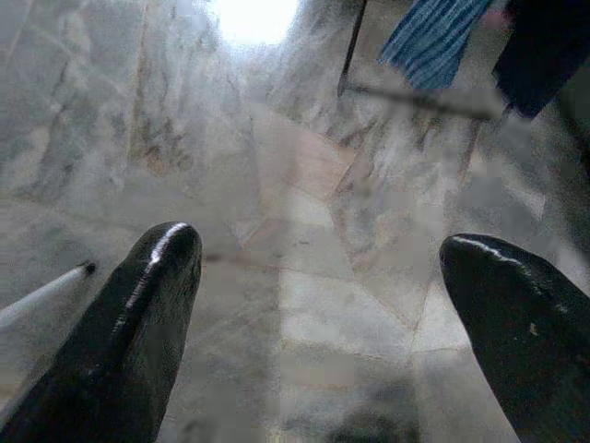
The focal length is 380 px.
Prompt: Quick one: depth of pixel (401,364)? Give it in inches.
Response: 30.1 in

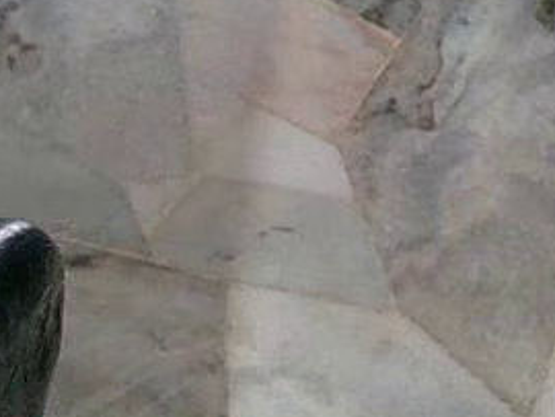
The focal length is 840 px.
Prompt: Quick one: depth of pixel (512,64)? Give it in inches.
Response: 42.0 in

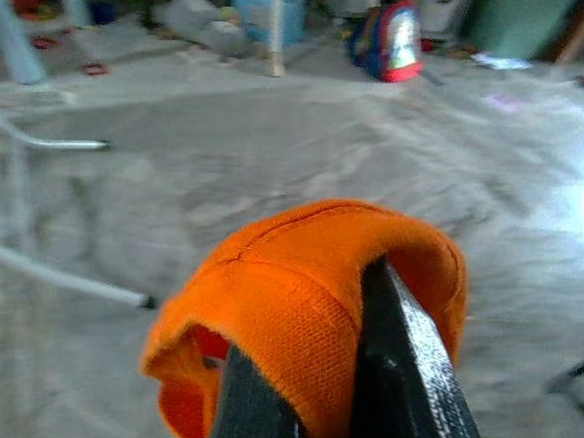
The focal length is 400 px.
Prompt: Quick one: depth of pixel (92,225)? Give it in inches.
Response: 37.1 in

